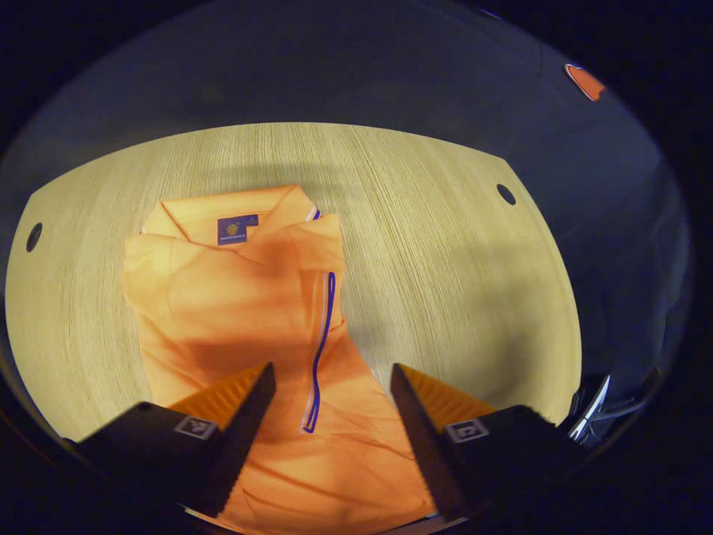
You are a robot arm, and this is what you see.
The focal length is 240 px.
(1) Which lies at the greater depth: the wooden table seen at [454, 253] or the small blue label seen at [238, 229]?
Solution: the wooden table
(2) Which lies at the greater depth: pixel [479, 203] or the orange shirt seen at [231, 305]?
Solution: pixel [479, 203]
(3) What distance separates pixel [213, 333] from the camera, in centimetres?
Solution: 17.0 cm
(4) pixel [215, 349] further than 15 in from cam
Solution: nope
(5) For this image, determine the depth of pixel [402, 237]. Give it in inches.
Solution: 10.7 in
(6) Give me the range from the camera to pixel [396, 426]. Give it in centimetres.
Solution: 18.1 cm
